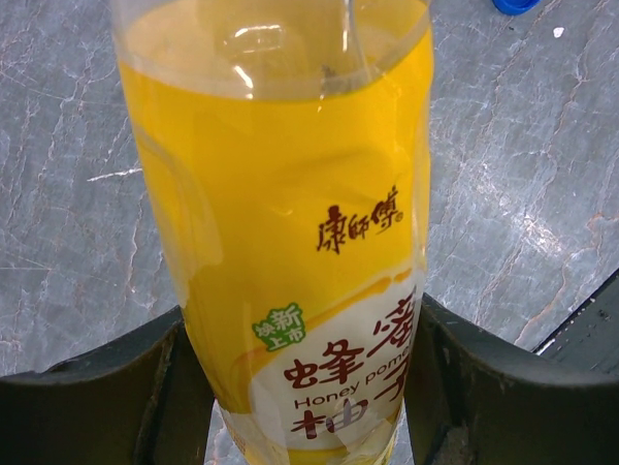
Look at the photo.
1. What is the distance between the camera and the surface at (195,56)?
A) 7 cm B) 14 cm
A) 7 cm
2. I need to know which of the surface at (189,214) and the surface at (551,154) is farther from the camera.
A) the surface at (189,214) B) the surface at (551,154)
B) the surface at (551,154)
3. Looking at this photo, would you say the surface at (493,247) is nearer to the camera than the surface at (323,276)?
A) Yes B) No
B) No
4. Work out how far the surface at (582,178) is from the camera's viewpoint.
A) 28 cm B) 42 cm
A) 28 cm
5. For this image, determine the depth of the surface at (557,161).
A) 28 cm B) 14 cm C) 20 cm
A) 28 cm
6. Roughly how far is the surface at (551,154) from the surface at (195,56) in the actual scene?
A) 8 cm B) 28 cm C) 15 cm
B) 28 cm
